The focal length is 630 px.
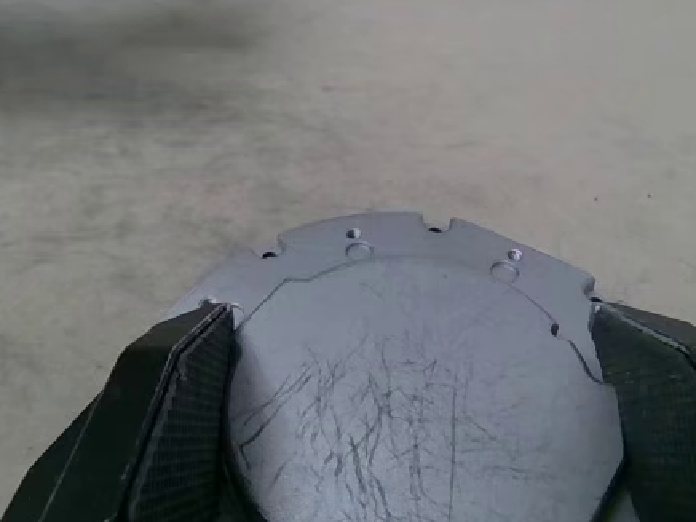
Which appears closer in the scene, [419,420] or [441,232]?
[419,420]

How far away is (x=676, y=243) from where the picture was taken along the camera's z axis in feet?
0.521

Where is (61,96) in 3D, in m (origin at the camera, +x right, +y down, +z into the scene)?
(-0.093, -0.054, 0.203)

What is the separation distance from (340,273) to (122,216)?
78mm

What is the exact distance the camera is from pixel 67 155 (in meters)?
0.181

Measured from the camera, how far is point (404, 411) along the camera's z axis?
0.091m

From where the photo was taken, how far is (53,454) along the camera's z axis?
6.5 cm

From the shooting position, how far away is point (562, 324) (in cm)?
10.4

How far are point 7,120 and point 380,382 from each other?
0.161 m

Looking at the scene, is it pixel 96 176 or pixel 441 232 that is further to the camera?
pixel 96 176

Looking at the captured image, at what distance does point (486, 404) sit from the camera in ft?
0.301

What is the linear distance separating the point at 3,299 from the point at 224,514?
8.7cm

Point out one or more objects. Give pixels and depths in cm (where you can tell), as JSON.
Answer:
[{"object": "bench", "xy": [556, 66]}, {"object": "lid", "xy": [409, 419], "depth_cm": 9.0}]

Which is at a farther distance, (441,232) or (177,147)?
(177,147)

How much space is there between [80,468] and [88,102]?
6.54 inches

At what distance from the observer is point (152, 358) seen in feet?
0.257

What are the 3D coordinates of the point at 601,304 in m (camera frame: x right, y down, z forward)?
(0.042, 0.007, 0.105)

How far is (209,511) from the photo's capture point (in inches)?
3.27
